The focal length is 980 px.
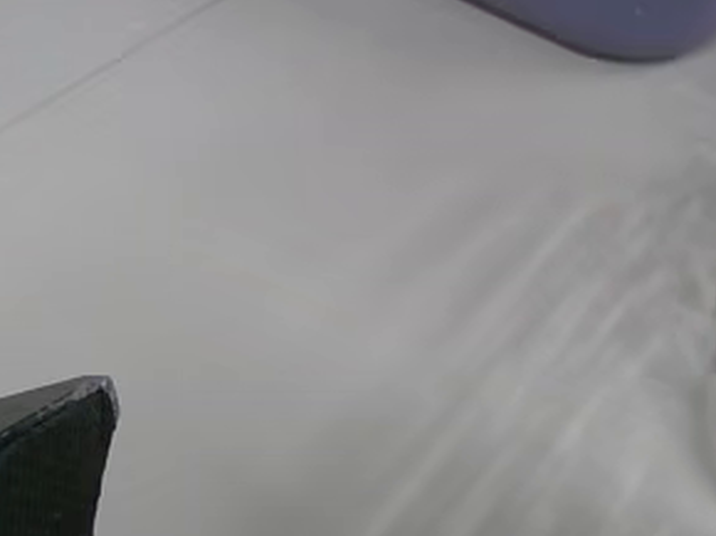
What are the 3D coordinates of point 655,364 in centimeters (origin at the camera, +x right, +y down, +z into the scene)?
(7.0, 2.3, 22.7)

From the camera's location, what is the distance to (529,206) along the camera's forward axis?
0.879 feet

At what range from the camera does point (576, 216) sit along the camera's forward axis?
10.42 inches

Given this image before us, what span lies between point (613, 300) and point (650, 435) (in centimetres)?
4.1

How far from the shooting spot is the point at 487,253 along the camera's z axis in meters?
0.26

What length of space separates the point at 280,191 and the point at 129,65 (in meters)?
0.08

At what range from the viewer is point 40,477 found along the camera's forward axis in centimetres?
7.8

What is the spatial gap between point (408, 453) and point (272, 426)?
3.1 cm

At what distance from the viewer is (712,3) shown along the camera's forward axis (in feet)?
1.05

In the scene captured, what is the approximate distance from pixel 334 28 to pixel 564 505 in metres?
0.19

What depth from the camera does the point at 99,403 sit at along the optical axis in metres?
0.10

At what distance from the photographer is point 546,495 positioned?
8.08 inches

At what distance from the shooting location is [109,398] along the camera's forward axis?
9.9 centimetres

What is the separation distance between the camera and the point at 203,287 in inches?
9.68

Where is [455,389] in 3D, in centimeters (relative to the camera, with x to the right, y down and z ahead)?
(2.3, 2.8, 22.6)

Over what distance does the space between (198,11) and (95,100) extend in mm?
59

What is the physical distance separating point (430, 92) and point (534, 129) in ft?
0.12

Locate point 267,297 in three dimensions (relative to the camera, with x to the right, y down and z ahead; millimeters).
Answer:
(-23, 8, 245)
